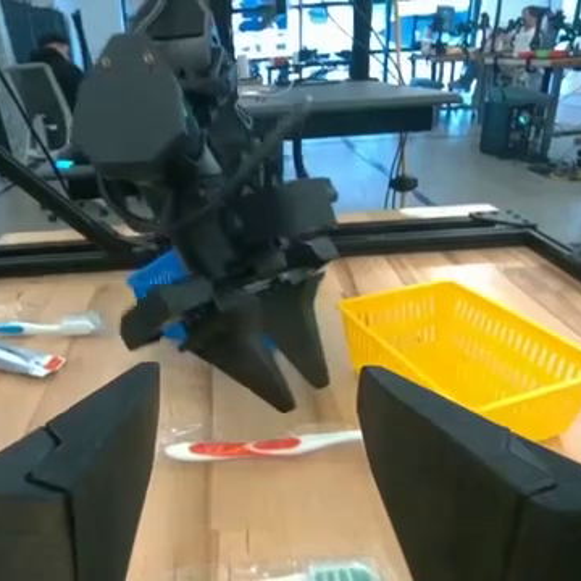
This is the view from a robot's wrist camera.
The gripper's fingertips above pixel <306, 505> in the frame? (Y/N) Y
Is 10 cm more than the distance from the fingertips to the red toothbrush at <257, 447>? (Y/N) N
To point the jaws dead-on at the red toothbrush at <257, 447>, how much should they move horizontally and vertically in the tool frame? right: 1.4 cm, down: 16.3 cm
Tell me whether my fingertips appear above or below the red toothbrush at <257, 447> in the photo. above
